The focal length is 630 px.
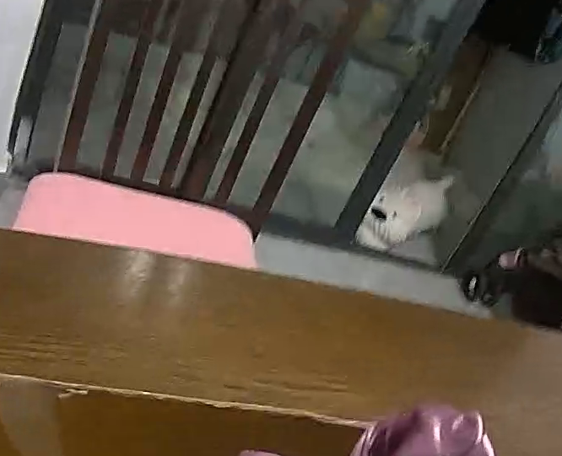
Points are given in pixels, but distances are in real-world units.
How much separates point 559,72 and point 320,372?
2.17 m

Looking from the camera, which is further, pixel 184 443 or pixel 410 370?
pixel 410 370

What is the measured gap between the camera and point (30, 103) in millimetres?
1649

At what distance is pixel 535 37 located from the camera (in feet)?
7.53

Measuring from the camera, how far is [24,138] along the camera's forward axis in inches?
67.02

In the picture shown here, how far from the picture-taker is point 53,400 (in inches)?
7.19

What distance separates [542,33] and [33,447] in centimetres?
251.2

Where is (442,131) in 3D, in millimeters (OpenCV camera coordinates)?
(668, -423, 2573)

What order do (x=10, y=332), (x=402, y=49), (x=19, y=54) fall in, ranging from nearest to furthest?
(x=10, y=332) < (x=19, y=54) < (x=402, y=49)

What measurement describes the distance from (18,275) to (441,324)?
0.31 meters

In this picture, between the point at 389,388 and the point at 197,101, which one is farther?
the point at 197,101

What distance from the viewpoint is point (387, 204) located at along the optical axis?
7.925 feet

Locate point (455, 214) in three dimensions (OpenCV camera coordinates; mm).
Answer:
(703, -71, 2504)

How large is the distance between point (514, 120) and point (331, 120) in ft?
2.49

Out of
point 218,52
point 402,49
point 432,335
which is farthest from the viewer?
point 402,49

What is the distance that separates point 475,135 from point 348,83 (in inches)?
29.07

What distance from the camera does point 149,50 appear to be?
3.460ft

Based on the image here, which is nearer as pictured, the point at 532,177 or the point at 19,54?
the point at 19,54

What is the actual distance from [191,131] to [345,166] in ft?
3.55

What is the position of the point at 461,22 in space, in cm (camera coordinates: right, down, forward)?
(56.0, -67.4, 188.2)

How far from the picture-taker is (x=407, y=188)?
251.0 centimetres

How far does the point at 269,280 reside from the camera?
1.374 ft

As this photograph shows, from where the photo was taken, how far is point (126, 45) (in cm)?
105.6
